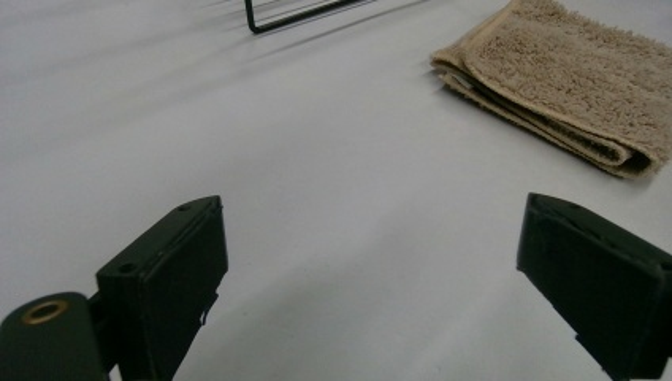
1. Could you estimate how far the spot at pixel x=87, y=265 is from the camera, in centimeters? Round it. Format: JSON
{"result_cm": 13}
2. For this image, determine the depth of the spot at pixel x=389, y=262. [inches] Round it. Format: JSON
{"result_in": 6}
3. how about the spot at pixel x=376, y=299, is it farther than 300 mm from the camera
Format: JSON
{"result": false}
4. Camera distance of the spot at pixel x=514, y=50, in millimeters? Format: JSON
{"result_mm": 220}
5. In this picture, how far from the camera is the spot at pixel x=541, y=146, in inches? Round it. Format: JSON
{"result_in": 8}
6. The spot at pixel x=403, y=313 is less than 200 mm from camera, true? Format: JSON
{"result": true}
